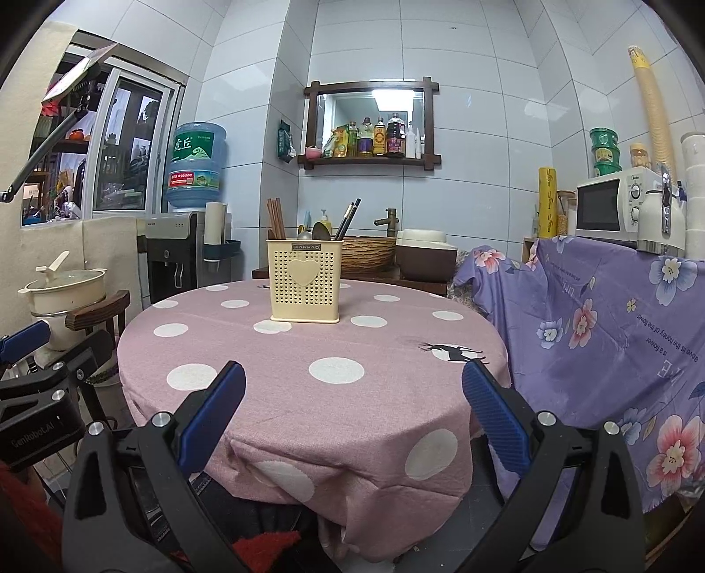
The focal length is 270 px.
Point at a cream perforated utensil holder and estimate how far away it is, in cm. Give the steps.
Pixel: (304, 269)
Endpoints: (270, 279), (339, 282)
Span in the image = sqrt((339 - 270)**2 + (282 - 279)**2) = 69 px
Actual span ~ 13.0 cm
Distance from the camera = focal length * actual span / span in the image = 270 * 13.0 / 69 = 50.9 cm
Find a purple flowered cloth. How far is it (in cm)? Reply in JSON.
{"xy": [564, 333], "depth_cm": 71.7}
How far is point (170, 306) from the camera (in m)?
0.53
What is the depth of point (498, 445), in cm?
7.1
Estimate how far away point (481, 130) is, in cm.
118.5
